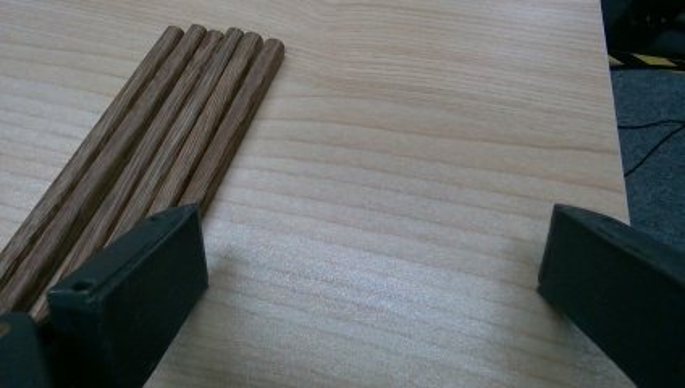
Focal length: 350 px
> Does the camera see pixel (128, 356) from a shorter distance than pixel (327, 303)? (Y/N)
Y
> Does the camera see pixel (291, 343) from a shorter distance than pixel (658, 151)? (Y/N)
Y
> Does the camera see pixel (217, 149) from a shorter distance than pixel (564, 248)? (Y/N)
N
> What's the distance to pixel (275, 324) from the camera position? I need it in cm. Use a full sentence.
Seen from the camera, pixel (275, 324) lies at a depth of 9.3 centimetres.
